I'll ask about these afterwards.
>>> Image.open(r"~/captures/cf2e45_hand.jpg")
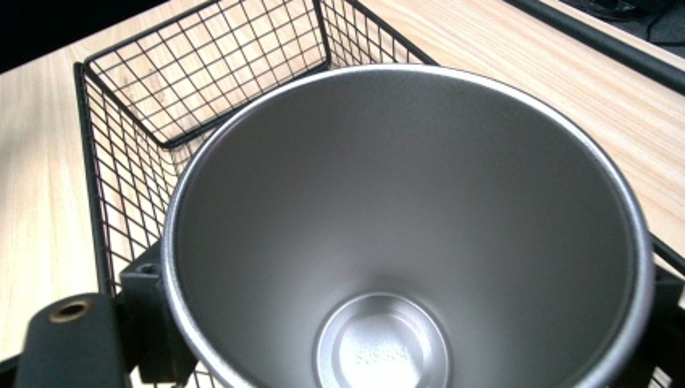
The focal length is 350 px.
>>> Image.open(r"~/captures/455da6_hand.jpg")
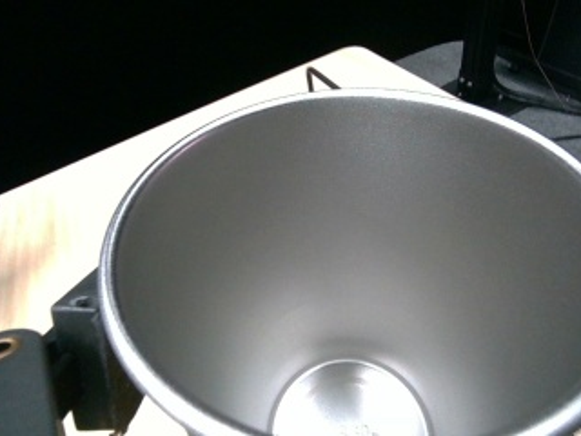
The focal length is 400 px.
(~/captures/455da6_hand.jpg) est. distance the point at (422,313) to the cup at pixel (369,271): 1.8 cm
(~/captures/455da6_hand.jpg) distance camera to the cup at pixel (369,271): 10.8 cm
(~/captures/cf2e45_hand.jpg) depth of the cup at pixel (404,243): 11.2 cm
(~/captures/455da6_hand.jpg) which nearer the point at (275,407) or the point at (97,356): the point at (97,356)
